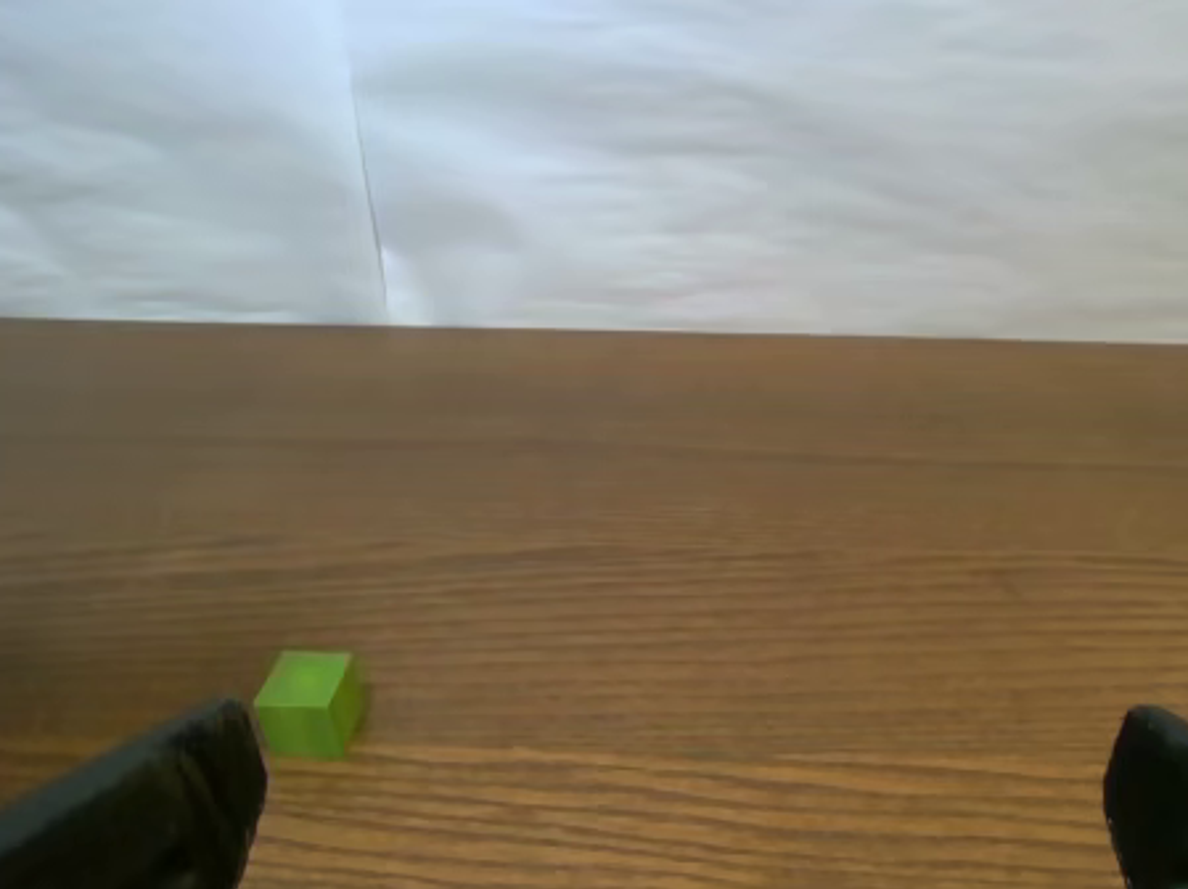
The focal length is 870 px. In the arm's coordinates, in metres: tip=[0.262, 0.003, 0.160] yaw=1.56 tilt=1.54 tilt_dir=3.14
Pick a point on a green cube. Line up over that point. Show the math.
Green cube: pixel (310, 702)
Spot straight below the gripper: below the picture
Error right in the picture ≈ -0.131 m
Error up in the picture ≈ 0.150 m
Picture right, in the arm's axes = (cos(yaw), sin(yaw)) = (cos(1.56), sin(1.56)) = (0.011, 1.000)
Picture up, in the arm's axes = (-sin(yaw), cos(yaw)) = (-1.000, 0.011)
Move = error right × picture right + error up × picture up = -0.131 × (0.011, 1.000) + 0.150 × (-1.000, 0.011) = (-0.151, -0.129) m
Goal = tip + move = (0.262, 0.003) + (-0.151, -0.129) = (0.111, -0.126) m
Distance to move = √((-0.151)² + (-0.129)²) = 0.199 m
Lined up before moving (within 0.02 m)? 0.199 ≥ 0.02, so no
